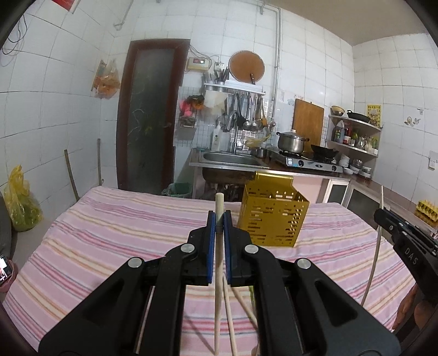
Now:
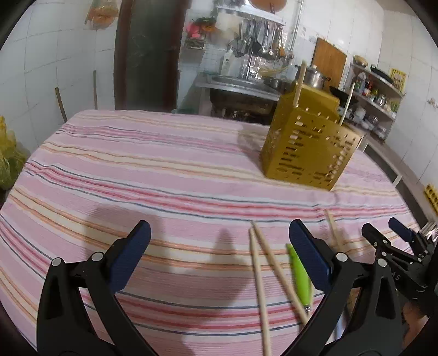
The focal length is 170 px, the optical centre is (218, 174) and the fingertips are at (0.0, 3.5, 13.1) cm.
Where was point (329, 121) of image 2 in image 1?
[278, 199]
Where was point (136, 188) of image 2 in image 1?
[150, 252]
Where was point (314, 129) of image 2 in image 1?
[266, 208]
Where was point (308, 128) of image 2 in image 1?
[262, 208]
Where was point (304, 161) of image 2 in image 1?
[264, 230]
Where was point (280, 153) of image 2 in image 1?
[245, 227]
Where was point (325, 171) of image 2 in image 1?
[284, 233]
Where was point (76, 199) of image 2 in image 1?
[107, 255]
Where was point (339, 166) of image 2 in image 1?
[295, 227]
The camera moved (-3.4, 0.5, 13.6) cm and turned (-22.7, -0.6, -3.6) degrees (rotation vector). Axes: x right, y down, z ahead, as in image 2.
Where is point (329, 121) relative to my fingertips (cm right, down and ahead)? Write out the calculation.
Match in image 1: (278, 199)
Lens distortion: too large to triangulate
Estimated depth ~ 20.5 cm
Right of the camera ~ 16.5 cm
Down from the camera ~ -8.0 cm
Offset = (right, down, depth) - fingertips = (16.5, -8.0, 20.5) - (0.0, 3.5, 13.1) = (16.5, -11.5, 7.4) cm
Between the fingers? no
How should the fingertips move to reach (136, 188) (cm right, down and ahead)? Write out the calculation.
Match in image 1: (150, 252)
Lens distortion: too large to triangulate
Estimated depth ~ 20.7 cm
Right of the camera ~ -11.1 cm
Down from the camera ~ 1.8 cm
Offset = (right, down, depth) - fingertips = (-11.1, 1.8, 20.7) - (0.0, 3.5, 13.1) = (-11.1, -1.7, 7.6) cm
Between the fingers? no
